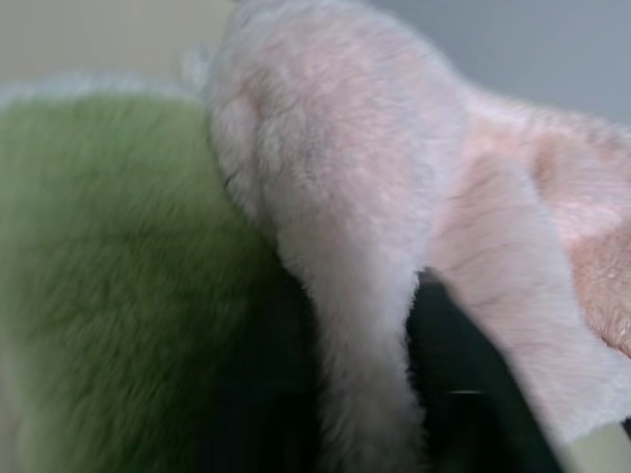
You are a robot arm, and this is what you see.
Prompt: Which one is closer up, pixel <299, 171> or pixel <584, 406>?
(a) pixel <584, 406>
(b) pixel <299, 171>
Response: b

Prompt: please estimate depth for the pink towel at <345, 177>
(a) 4.6 cm
(b) 9.4 cm
(c) 3.2 cm
(d) 6.6 cm
Response: d

Prompt: Estimate how far from the lens pixel <382, 362> is.
(a) 4.3 cm
(b) 6.2 cm
Response: b

